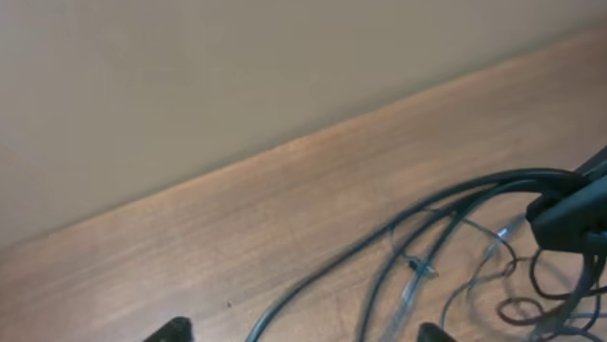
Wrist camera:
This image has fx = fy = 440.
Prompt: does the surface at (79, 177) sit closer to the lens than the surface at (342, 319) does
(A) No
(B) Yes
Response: A

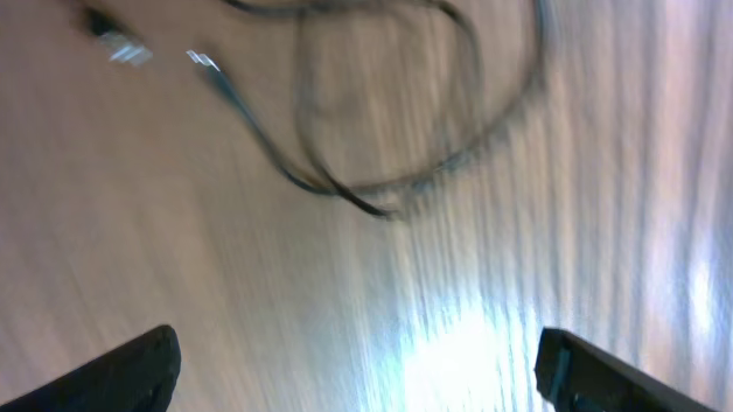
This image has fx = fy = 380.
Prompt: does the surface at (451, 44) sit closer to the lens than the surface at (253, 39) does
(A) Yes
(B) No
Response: A

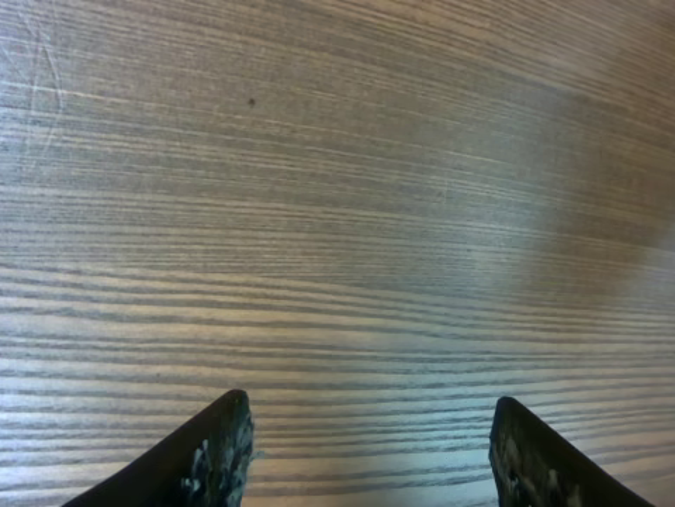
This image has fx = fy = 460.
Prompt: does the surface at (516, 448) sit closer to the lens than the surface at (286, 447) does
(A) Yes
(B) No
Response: A

